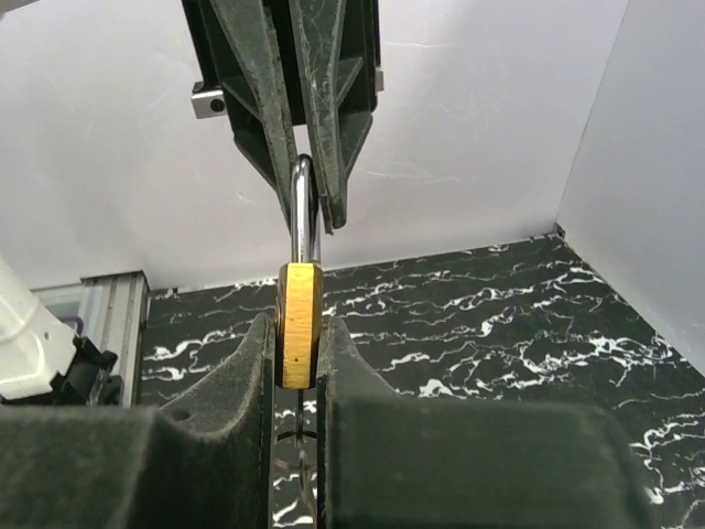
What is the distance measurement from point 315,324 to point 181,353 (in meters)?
0.56

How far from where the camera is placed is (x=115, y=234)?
69.2cm

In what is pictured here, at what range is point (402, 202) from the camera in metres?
0.80

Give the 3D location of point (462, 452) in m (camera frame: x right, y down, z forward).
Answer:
(0.007, 0.012, 0.032)

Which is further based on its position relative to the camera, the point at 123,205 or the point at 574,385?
the point at 123,205

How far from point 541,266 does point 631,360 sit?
0.21 meters

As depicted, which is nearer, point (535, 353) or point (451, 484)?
point (451, 484)

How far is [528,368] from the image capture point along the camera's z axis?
0.63 m

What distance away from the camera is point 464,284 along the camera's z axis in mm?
754

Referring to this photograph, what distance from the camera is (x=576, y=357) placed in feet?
2.12

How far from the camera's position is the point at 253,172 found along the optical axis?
0.69 meters

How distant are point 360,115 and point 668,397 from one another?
0.60 metres

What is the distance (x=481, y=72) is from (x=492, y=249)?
0.29 metres

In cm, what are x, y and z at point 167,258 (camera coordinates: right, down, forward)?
(-29.3, -1.0, 74.2)

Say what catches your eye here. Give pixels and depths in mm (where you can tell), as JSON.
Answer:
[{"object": "brass padlock", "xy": [300, 320], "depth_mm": 120}, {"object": "key", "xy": [297, 424]}]

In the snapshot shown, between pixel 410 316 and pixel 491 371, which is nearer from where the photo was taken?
pixel 491 371

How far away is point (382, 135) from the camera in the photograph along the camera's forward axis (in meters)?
0.71

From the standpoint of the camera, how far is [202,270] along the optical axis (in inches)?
29.92
